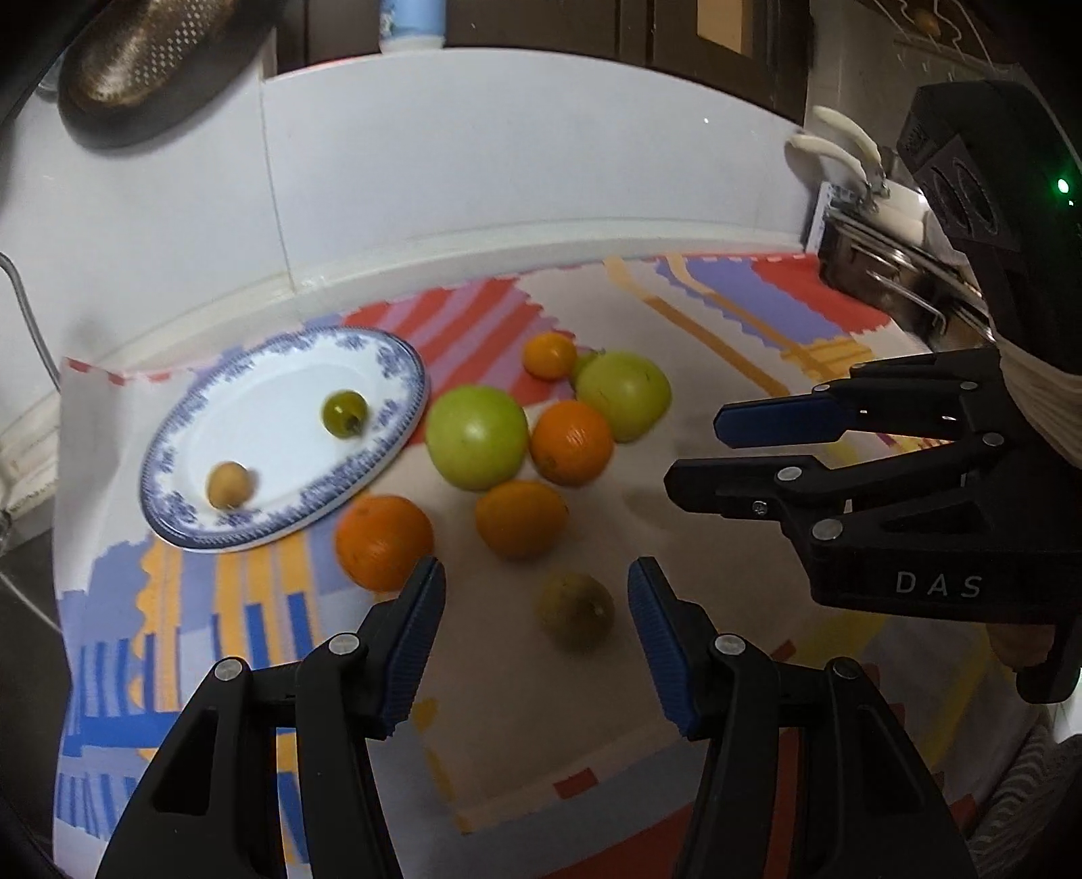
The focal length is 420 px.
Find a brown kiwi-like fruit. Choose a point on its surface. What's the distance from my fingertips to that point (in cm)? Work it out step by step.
Where the fingertips would meet: at (535, 567), depth: about 13.1 cm
Brown kiwi-like fruit: at (577, 610), depth: about 13.9 cm
Forward = object depth - fingertip depth = 13.9 - 13.1 = 0.8 cm
Right of the fingertips: about 1.5 cm
Down from the fingertips: about 1.8 cm
Distance = sqrt(forward^2 + right^2 + down^2) = sqrt(0.8^2 + 1.5^2 + 1.8^2) = 2.5 cm
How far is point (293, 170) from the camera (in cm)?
23.6
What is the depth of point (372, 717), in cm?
6.0
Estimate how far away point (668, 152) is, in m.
0.354
